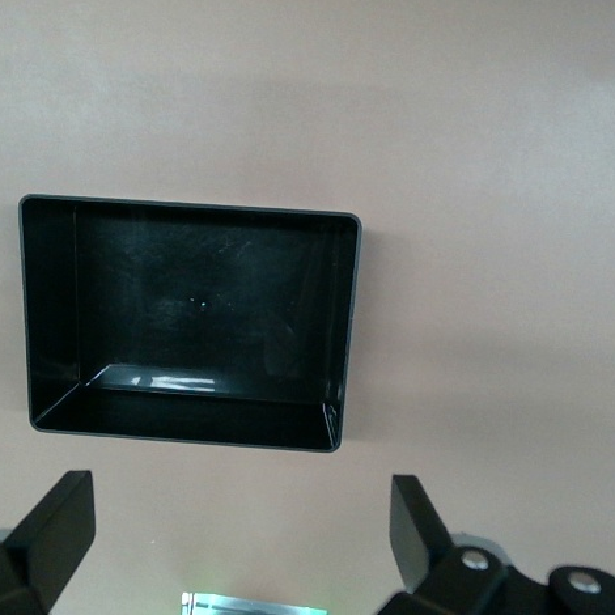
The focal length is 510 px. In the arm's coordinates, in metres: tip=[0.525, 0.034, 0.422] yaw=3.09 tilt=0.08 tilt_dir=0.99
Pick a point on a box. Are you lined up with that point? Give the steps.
Box: pixel (182, 321)
Spot straight below the gripper: (282, 287)
Error right in the image ≈ -0.116 m
Error up in the image ≈ -0.039 m
Image right, in the arm's axes = (cos(yaw), sin(yaw)) = (cos(3.09), sin(3.09)) = (-0.999, 0.052)
Image up, in the arm's axes = (-sin(yaw), cos(yaw)) = (-0.052, -0.999)
Move = error right × image right + error up × image up = -0.116 × (-0.999, 0.052) + (-0.039) × (-0.052, -0.999) = (0.118, 0.033) m
Target = tip + move = (0.525, 0.034) + (0.118, 0.033) = (0.643, 0.067) m
Distance to move = √(0.118² + 0.033²) = 0.123 m
Lined up (within 0.02 m)? 0.123 ≥ 0.02, so no
